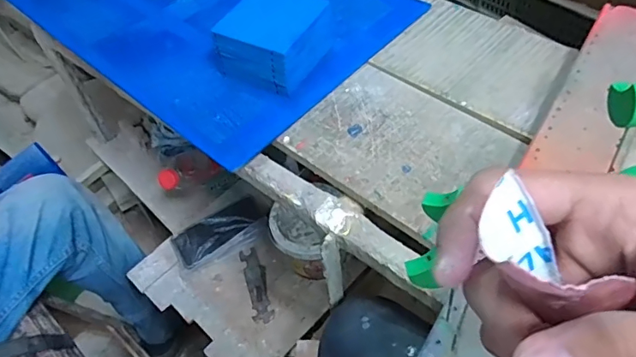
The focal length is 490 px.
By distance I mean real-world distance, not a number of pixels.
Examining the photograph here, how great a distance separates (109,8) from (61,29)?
8.2 cm

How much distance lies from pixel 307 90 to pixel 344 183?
0.497 ft

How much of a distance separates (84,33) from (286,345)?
1.906ft

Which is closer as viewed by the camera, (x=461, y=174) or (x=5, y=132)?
(x=461, y=174)

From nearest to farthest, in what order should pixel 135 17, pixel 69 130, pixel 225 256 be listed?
pixel 135 17 → pixel 225 256 → pixel 69 130

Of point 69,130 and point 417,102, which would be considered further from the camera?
point 69,130

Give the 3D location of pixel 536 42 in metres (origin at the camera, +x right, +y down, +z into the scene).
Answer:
(0.291, -0.182, 0.652)

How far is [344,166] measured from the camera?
0.558m

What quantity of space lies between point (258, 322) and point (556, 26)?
1.047m

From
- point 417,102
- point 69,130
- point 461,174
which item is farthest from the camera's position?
point 69,130

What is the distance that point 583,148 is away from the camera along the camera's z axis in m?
0.516

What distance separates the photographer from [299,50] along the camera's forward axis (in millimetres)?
596

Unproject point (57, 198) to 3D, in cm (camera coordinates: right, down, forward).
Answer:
(-38.5, 2.9, 71.3)

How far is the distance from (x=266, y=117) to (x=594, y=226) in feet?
1.596

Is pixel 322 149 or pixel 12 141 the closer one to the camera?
pixel 322 149

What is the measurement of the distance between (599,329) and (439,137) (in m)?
0.462

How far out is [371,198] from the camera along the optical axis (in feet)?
1.741

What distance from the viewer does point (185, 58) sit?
0.692 meters

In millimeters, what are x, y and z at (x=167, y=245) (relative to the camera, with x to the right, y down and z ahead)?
(-273, 121, 876)

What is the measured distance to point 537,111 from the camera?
0.575 metres

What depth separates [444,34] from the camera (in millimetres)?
682

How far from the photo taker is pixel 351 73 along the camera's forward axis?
653 millimetres

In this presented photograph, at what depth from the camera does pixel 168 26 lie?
0.746m
